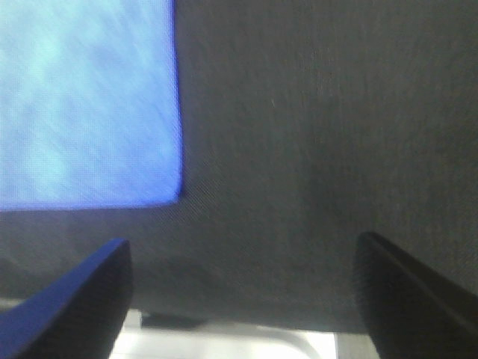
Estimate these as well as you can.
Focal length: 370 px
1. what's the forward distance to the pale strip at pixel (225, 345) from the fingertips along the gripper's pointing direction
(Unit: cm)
11.7 centimetres
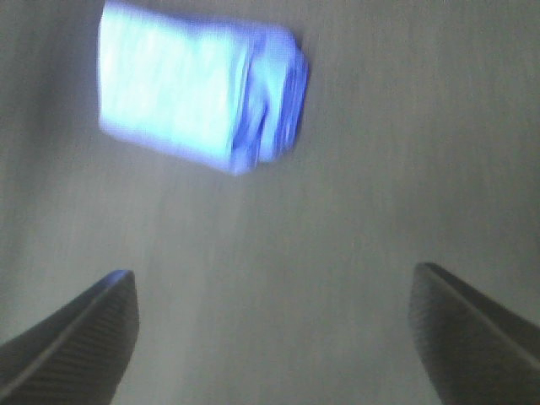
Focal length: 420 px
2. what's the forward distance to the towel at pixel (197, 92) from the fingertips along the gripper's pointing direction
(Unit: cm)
25.0 centimetres
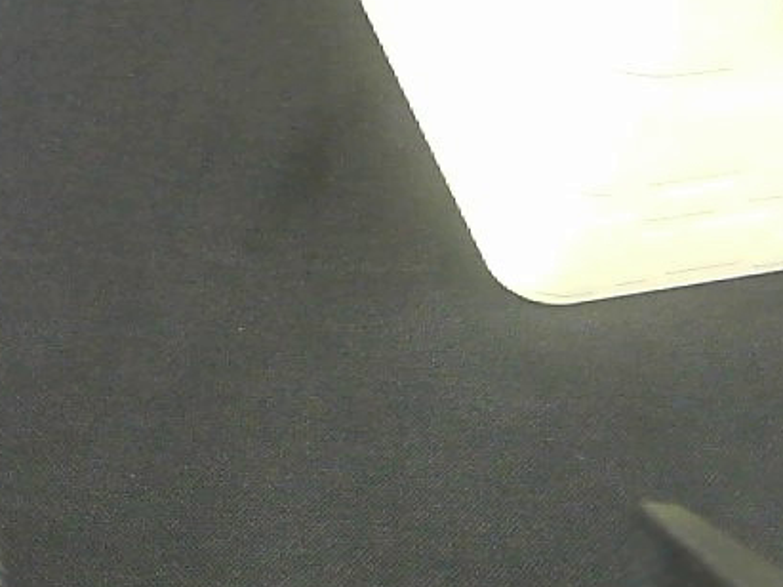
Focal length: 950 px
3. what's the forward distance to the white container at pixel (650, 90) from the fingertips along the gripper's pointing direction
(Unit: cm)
23.7 centimetres
